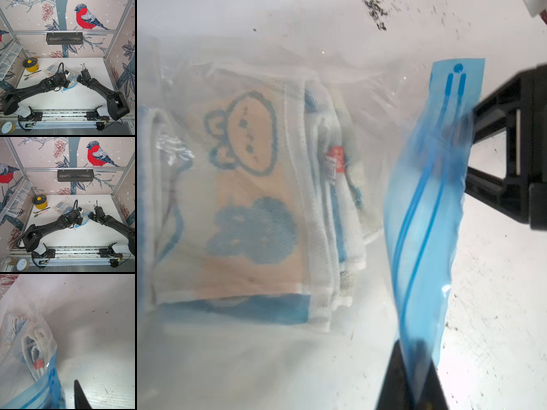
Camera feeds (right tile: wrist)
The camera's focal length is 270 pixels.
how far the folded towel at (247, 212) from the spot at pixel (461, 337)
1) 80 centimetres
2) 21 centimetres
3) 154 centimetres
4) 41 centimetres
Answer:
2) 21 centimetres
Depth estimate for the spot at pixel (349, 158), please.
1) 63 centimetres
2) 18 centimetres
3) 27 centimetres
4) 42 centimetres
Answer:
3) 27 centimetres
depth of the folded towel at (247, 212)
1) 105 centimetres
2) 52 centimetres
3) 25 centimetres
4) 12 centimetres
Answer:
3) 25 centimetres
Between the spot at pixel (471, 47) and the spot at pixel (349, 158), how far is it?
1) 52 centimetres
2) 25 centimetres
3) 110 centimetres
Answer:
2) 25 centimetres
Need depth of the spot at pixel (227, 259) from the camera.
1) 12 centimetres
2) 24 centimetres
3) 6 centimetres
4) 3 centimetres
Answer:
2) 24 centimetres
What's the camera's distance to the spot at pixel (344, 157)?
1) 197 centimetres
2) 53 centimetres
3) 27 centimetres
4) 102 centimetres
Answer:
3) 27 centimetres
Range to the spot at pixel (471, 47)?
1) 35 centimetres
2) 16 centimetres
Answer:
1) 35 centimetres
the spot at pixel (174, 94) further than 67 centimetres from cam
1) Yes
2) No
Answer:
2) No
